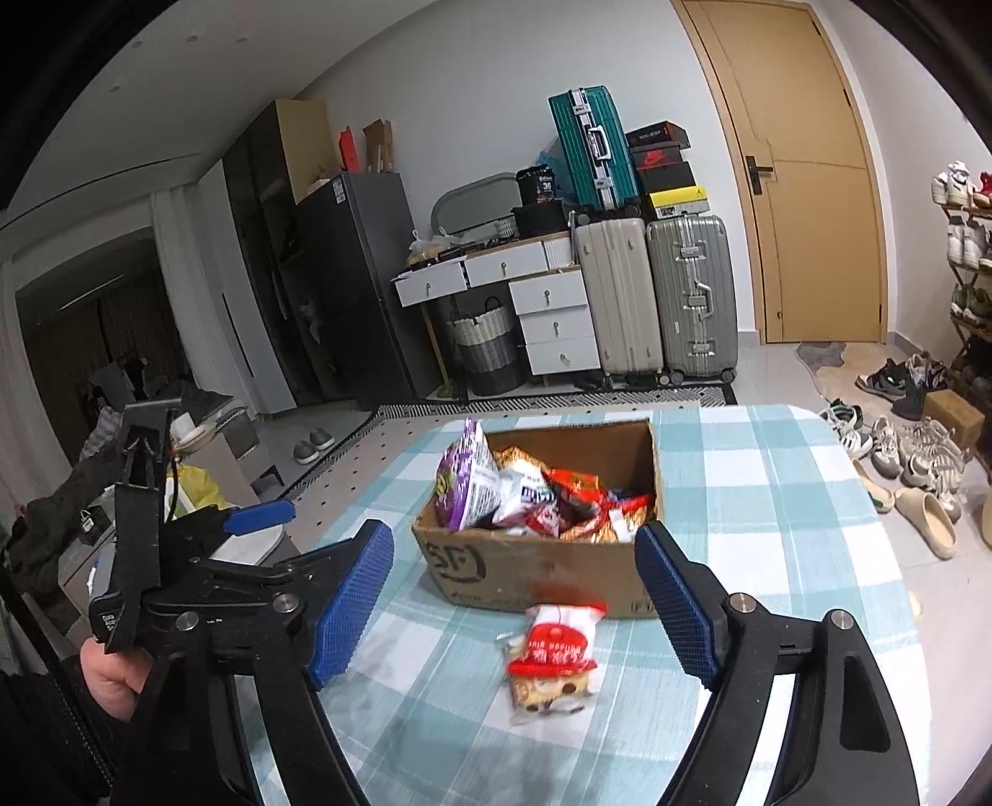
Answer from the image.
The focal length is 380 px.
### I want to know how far the box near 490,569 is from the camera. [inches] Answer in JSON.
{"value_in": 12.2}

### How wide does the packet near 466,482 measure, in inches? Answer in JSON.
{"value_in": 2.2}

### For this image, determine the depth of the packet near 466,482. [inches] Answer in JSON.
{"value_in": 12.5}

### How far off is the box near 490,569 from the packet near 466,482, in inches? Answer in JSON.
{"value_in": 3.1}

